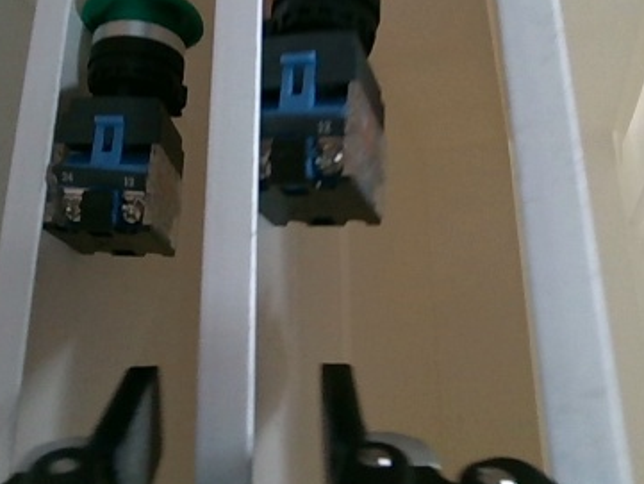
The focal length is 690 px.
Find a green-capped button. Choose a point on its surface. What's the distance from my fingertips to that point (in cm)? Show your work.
Where the fingertips would meet: pixel (242, 405), depth ≈ 16.4 cm
Green-capped button: pixel (147, 2), depth ≈ 20.5 cm
Ahead = object depth - fingertip depth = 20.5 - 16.4 = 4.1 cm
Right of the fingertips ≈ -3.1 cm
Down from the fingertips ≈ -10.4 cm
Straight-line distance = √(ahead² + right² + down²) = √(4.1² + (-3.1)² + (-10.4)²) = 11.6 cm
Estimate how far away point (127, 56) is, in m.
0.20
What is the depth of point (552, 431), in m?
0.11
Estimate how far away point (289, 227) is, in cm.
20.7
